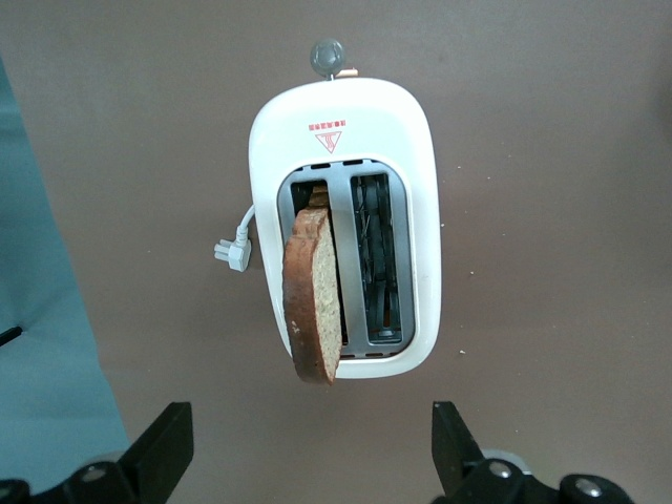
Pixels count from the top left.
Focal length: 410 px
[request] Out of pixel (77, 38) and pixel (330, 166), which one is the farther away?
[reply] pixel (77, 38)
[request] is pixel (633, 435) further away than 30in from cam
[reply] no
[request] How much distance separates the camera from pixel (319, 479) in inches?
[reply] 22.7
